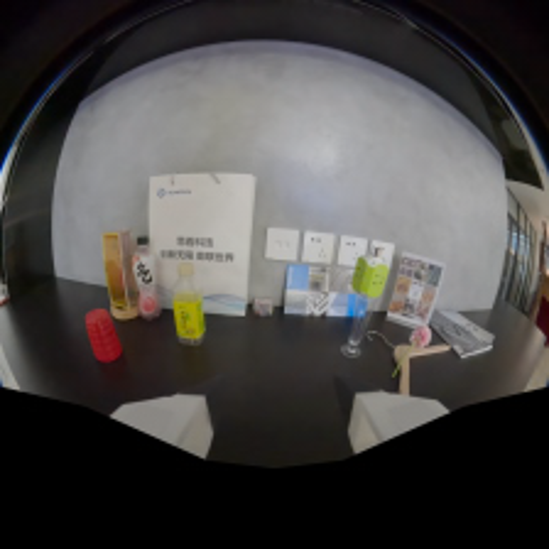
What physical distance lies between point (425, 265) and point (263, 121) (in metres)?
0.615

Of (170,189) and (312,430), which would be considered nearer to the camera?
(312,430)

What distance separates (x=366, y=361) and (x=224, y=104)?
0.767 m

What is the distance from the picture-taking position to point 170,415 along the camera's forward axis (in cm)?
7.3

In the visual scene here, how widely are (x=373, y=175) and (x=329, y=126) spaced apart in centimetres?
19.2

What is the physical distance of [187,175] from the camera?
41.5 centimetres

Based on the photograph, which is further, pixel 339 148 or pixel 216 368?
pixel 339 148

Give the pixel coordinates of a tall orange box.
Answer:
[118,275]

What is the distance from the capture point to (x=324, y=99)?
1.492 ft

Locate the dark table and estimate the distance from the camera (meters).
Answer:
(270, 368), 0.375 meters

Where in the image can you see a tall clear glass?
(356, 332)

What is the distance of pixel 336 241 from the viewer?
1.896 feet

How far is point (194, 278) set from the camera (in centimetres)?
51.1

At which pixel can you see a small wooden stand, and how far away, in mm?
(417,354), 403 mm

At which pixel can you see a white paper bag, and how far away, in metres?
[202, 241], 0.477 metres

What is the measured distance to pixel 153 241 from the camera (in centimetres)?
46.7

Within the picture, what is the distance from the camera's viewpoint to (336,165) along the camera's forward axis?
0.519 metres

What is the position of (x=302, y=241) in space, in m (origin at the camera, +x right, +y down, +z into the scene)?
(0.076, -0.094, 0.576)

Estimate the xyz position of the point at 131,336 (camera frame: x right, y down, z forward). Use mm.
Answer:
(-324, 138, 390)

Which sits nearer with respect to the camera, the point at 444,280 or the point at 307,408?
the point at 307,408

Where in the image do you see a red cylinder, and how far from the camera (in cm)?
(104,334), 28.5 cm

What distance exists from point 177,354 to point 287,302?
1.058 ft

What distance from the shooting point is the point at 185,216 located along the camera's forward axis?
1.480ft
